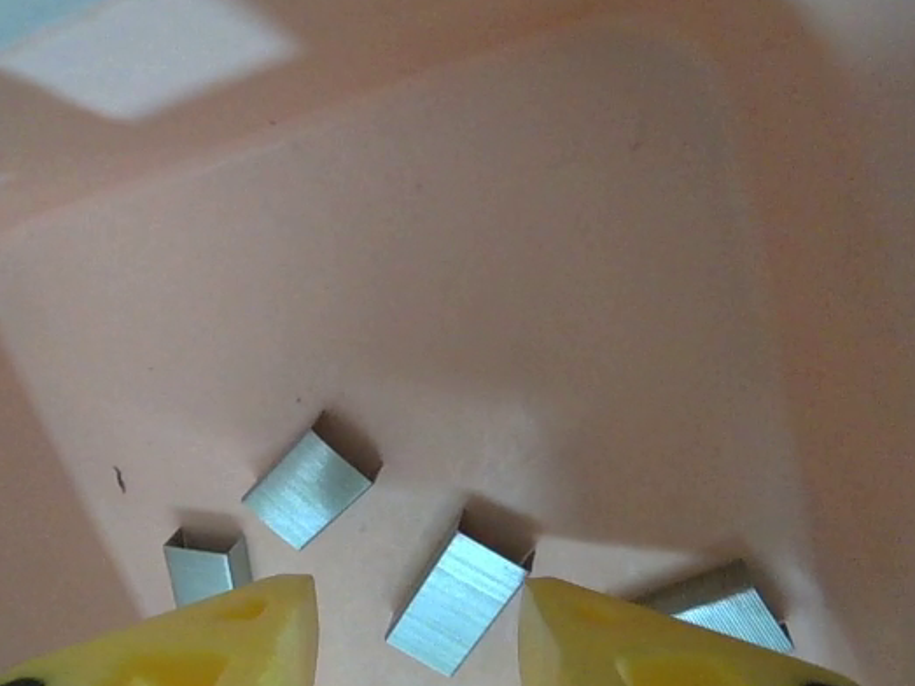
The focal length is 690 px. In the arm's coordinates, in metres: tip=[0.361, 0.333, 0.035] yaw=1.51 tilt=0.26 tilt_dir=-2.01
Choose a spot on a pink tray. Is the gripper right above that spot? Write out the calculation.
Pink tray: pixel (553, 293)
Going straight down, the gripper lands at: (435, 561)
Error right in the image ≈ 0.015 m
Error up in the image ≈ 0.041 m
Image right, in the arm's axes = (cos(yaw), sin(yaw)) = (cos(1.51), sin(1.51)) = (0.061, 0.998)
Image up, in the arm's axes = (-sin(yaw), cos(yaw)) = (-0.998, 0.061)
Move = error right × image right + error up × image up = 0.015 × (0.061, 0.998) + 0.041 × (-0.998, 0.061) = (-0.040, 0.017) m
New position = tip + move = (0.361, 0.333) + (-0.040, 0.017) = (0.321, 0.350) m
Distance to move = √((-0.040)² + 0.017²) = 0.043 m
Lined up (within 0.02 m)? 0.043 ≥ 0.02, so no
